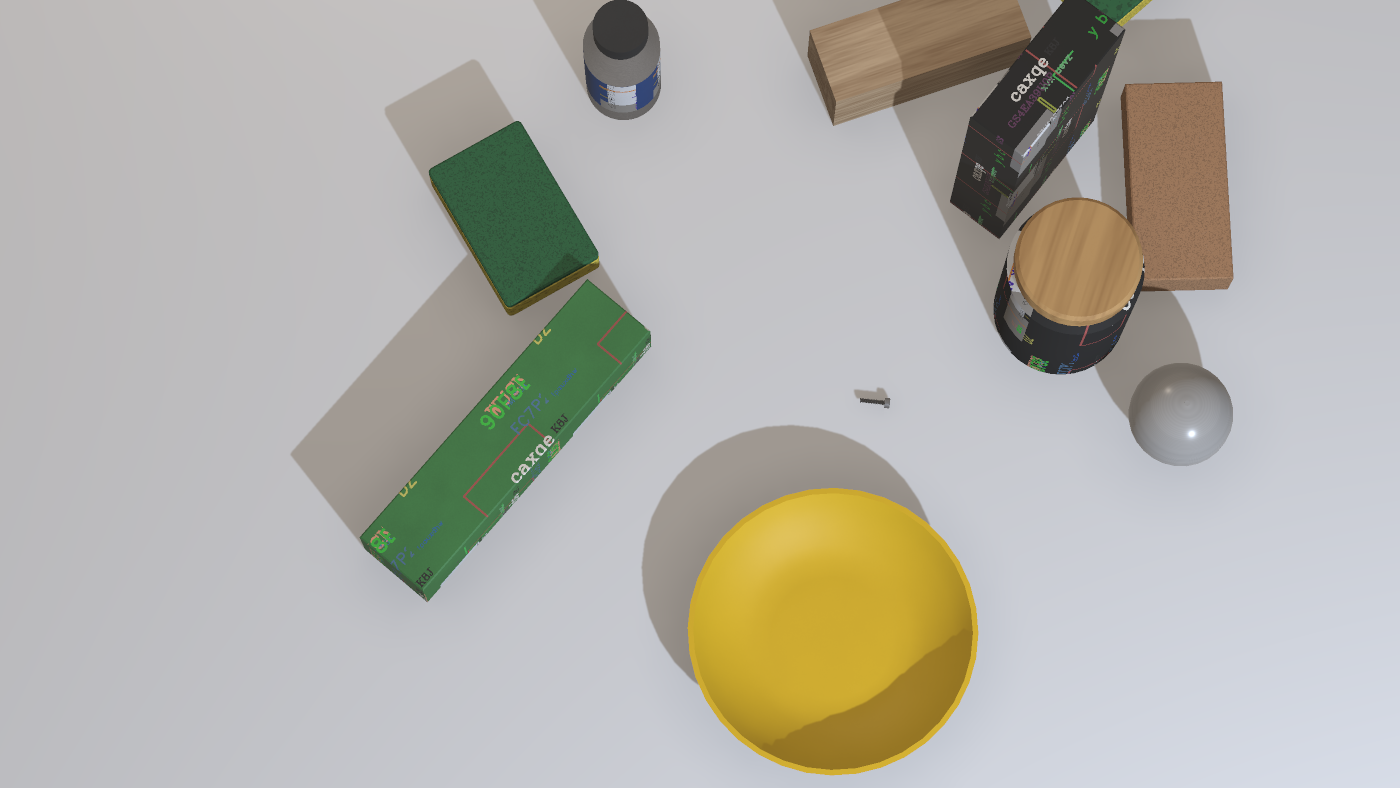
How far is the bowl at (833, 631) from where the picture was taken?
The distance between the lens and the bowl at (833, 631) is 2.12 m.
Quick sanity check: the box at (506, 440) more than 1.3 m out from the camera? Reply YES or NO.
YES.
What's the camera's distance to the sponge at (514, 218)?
The sponge at (514, 218) has a depth from the camera of 2.14 m.
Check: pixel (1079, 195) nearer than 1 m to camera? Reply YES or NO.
NO.
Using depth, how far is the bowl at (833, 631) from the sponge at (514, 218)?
Measured in 3D, the distance from the bowl at (833, 631) to the sponge at (514, 218) is 0.29 m.
